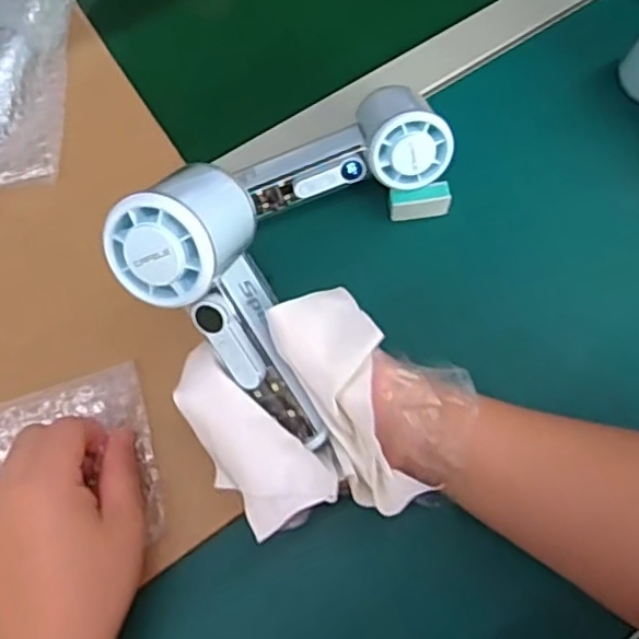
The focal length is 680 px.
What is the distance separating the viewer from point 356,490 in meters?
0.354

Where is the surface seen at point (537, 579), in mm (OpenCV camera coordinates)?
(120, 137, 412)

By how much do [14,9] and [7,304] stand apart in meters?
0.220

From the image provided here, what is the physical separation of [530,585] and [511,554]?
0.018 m

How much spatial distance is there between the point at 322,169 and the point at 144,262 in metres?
0.172

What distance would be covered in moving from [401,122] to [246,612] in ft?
0.981

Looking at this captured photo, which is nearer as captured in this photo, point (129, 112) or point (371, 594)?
point (371, 594)

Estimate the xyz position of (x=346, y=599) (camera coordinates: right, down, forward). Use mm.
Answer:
(15, 149, 419)

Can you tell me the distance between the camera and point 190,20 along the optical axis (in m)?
0.586

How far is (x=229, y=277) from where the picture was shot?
1.116 feet

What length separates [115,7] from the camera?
59.6 cm

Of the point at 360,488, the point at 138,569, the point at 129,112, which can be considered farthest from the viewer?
the point at 129,112

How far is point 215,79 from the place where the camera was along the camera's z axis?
0.608m

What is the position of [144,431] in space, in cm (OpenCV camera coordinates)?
(-10.6, 6.3, 43.7)

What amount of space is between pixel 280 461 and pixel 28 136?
312 millimetres

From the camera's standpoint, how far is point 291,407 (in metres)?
0.358

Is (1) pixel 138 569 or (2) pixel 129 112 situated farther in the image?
(2) pixel 129 112

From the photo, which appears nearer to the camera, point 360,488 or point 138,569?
point 360,488

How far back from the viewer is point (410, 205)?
466 mm

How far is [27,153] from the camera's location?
1.556ft

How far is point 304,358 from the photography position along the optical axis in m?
0.338

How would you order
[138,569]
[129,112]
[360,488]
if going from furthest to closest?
[129,112] > [138,569] > [360,488]
